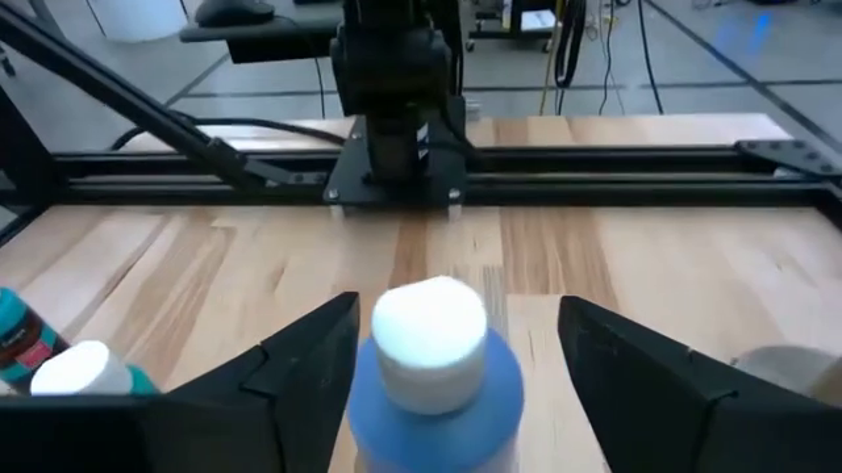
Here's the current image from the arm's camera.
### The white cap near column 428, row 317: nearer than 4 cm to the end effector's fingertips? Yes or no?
yes

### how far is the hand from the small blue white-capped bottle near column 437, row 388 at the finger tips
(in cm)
That's about 2.3 cm.

